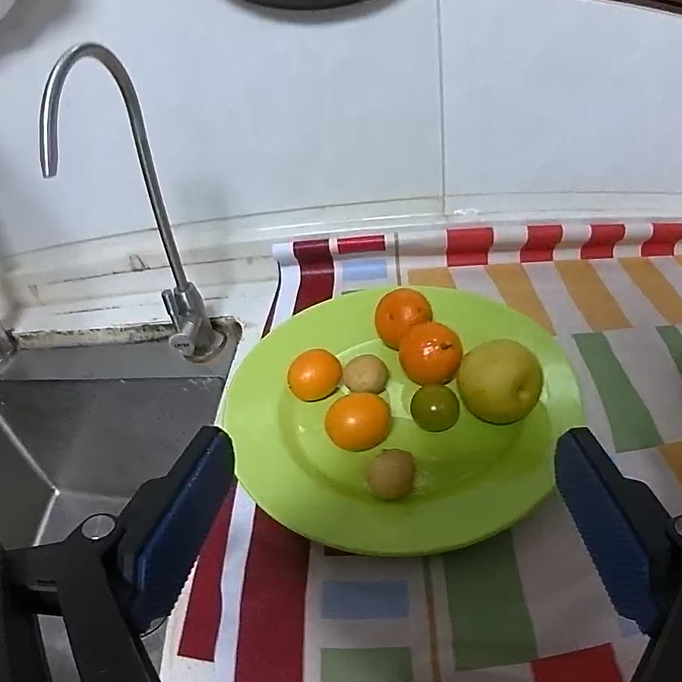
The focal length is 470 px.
1. How far does the camera sit from the large green apple at [498, 375]?
Depth: 0.252 m.
2. width check, the large green apple at [498, 375] vs 0.02 m: is it wider
yep
3. Which is closer to the camera if you compare the striped cloth and the green plate?
The striped cloth is closer.
